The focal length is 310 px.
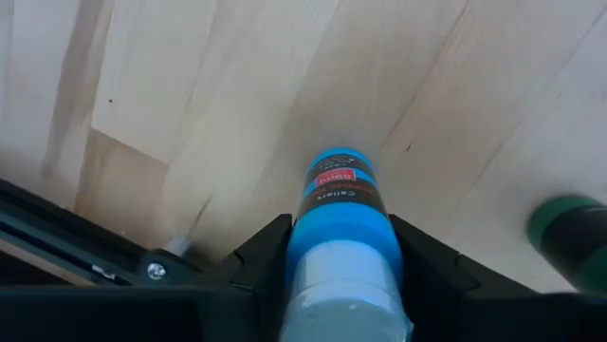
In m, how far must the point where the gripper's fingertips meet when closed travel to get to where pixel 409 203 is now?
0.060

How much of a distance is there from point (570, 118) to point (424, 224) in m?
0.077

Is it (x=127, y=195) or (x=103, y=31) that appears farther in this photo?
(x=127, y=195)

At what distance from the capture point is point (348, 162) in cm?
12.2

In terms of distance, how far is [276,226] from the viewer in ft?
0.304

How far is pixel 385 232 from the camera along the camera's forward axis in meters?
0.079

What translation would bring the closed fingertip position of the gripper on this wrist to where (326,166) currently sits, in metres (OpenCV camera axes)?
(-0.002, -0.022, 0.010)

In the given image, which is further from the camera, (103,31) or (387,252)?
(103,31)

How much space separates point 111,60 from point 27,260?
0.476 feet

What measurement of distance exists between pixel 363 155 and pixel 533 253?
0.100 meters

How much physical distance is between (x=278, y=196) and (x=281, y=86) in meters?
0.055

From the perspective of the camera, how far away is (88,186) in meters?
0.174

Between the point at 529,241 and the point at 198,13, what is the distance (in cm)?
19.1

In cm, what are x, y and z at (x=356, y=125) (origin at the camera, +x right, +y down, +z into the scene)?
(2.3, -2.2, 14.4)

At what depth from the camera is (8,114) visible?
166 millimetres

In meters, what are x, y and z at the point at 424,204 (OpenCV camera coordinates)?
(0.058, 0.015, 0.152)

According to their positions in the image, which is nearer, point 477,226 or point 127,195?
point 477,226

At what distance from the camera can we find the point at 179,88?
0.488 ft

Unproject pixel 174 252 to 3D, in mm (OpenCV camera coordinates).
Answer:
(-74, 44, 172)

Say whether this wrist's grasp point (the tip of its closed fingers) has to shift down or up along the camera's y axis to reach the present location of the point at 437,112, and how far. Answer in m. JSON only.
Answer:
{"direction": "up", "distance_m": 0.047}

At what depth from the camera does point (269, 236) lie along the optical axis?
0.085 meters

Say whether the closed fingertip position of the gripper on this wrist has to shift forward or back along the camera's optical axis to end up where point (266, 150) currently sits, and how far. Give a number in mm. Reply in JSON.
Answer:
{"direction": "forward", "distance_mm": 44}

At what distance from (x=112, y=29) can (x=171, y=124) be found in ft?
0.164

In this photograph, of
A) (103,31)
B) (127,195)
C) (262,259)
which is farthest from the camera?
(127,195)

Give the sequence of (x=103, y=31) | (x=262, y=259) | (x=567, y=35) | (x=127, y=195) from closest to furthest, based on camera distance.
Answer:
(x=262, y=259)
(x=567, y=35)
(x=103, y=31)
(x=127, y=195)

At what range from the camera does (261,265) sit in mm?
68

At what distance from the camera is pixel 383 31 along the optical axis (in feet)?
0.423
